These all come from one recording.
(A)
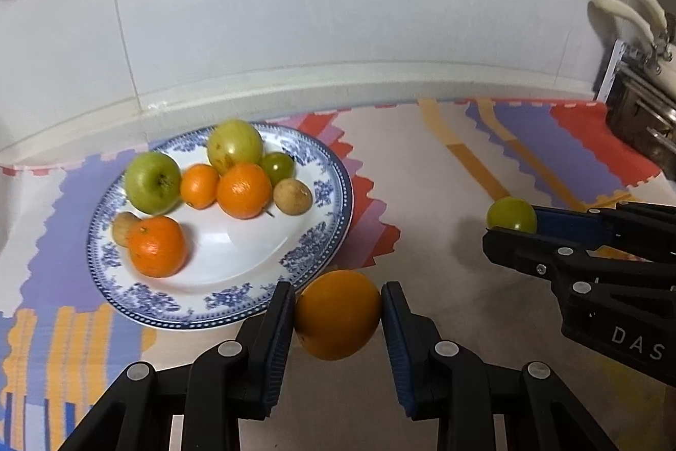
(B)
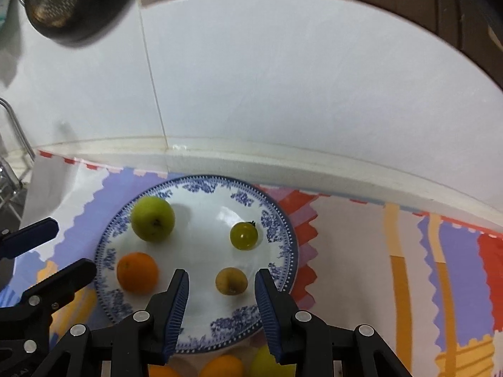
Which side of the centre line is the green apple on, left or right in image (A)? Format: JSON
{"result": "left"}
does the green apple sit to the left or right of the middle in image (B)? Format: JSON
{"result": "left"}
